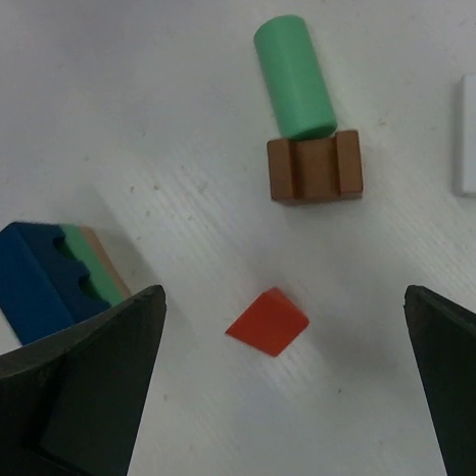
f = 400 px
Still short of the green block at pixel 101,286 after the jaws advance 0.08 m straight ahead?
Nope.

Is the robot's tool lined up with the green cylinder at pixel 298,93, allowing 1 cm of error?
Nope.

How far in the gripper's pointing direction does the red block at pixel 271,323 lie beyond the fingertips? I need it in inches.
0.7 in.

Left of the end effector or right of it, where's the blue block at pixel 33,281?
Left.

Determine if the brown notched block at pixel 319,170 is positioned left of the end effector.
Nope.

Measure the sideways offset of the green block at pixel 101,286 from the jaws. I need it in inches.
Left 3.9 in.

